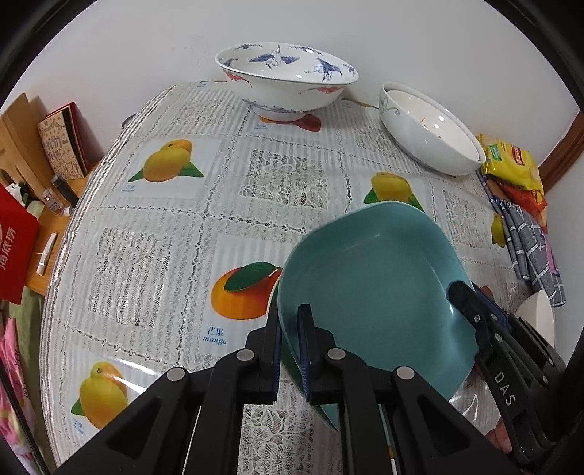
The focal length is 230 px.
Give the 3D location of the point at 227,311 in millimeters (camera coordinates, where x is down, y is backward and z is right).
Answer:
(41, -153, -43)

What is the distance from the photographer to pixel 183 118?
23.3 cm

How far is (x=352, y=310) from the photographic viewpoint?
0.139 meters

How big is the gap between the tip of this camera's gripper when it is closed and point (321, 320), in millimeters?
21

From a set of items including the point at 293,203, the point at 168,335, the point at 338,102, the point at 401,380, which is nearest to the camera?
the point at 401,380

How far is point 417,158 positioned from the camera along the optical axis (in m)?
0.250

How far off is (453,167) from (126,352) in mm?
407

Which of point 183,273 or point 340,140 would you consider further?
point 340,140

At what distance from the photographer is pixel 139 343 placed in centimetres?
13.1

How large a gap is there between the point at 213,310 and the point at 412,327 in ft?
0.480

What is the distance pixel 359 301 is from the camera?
14.2 centimetres

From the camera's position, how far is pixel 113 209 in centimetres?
16.9

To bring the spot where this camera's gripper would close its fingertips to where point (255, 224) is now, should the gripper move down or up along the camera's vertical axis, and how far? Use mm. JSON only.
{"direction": "up", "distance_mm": 59}

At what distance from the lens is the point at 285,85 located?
0.172 m

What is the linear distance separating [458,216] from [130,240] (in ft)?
1.236

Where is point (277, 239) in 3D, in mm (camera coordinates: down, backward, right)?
(-12, -181, -9)

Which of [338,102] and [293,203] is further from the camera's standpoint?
[338,102]

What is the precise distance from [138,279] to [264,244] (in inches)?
4.23

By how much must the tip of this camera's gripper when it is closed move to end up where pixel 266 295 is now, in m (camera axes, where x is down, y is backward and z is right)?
(-0.005, -0.032, -0.016)

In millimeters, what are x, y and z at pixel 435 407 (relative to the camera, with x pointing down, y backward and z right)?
(48, -46, 46)

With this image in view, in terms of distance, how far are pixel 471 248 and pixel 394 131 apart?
183 millimetres

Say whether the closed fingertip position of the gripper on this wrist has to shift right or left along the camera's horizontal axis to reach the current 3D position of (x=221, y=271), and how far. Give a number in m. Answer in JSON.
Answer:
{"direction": "left", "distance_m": 0.050}

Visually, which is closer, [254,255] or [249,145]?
[254,255]

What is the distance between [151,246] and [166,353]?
86 mm

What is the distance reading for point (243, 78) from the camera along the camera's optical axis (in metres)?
0.173

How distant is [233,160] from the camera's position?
21.1 centimetres

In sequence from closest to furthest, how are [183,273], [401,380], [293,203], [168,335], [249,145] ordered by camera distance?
[401,380] → [168,335] → [183,273] → [293,203] → [249,145]
